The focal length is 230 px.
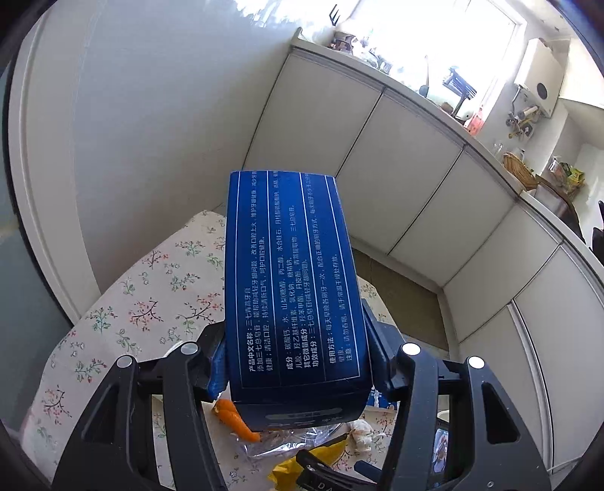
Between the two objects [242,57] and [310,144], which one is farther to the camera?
[310,144]

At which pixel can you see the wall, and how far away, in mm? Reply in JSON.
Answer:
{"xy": [151, 113], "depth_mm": 334}

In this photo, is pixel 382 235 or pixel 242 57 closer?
pixel 242 57

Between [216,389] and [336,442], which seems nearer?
[216,389]

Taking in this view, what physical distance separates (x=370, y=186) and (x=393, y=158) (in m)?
0.16

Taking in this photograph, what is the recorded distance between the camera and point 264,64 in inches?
23.90

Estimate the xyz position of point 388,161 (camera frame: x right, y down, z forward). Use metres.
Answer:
(0.345, -0.341, 0.846)

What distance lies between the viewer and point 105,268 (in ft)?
1.30

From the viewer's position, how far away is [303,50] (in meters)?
0.66

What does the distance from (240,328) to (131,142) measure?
1.490 ft

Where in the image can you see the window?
(434, 49)

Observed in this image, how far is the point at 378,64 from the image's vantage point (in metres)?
1.05

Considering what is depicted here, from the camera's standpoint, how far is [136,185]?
40.5cm

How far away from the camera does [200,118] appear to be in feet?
1.65

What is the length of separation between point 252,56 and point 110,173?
1.706ft

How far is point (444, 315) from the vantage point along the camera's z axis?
40.44 inches

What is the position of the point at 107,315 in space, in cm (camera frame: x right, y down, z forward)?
(-27.9, 9.8, 23.6)

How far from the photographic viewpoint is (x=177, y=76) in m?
0.33

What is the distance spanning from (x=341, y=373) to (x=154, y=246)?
2.269 feet
